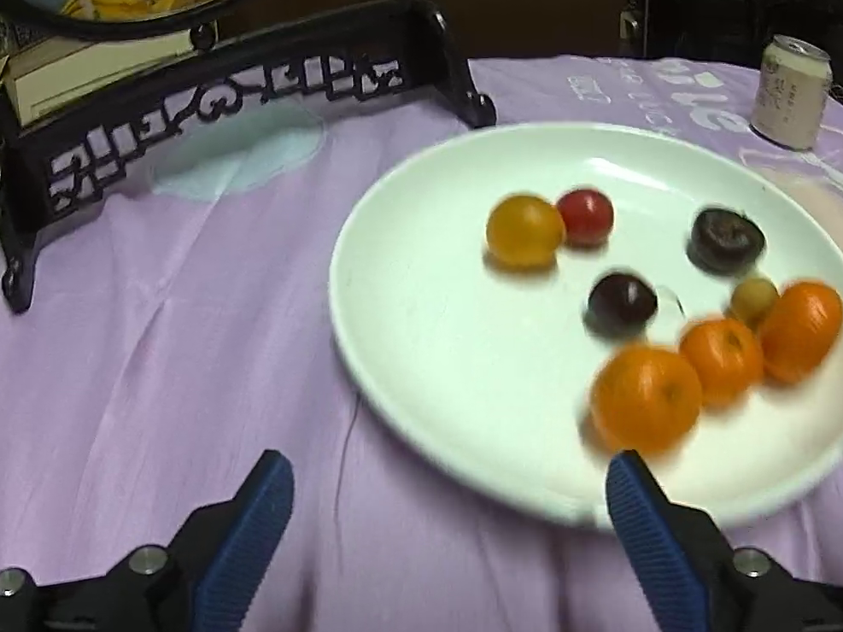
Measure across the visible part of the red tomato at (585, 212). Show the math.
Actual span: about 3.0 cm
Endpoints: (579, 189), (596, 246)
Span in pixels = sqrt((596 - 579)^2 + (246 - 189)^2) = 59 px
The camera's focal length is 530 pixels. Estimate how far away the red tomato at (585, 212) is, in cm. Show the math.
Distance from the camera = focal length * actual span / span in pixels = 530 * 3.0 / 59 = 26.9 cm
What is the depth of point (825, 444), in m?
0.15
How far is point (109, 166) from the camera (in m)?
0.34
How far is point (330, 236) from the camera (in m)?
0.30
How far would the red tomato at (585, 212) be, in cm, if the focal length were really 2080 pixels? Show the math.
Distance from the camera = focal length * actual span / span in pixels = 2080 * 3.0 / 59 = 105.8 cm
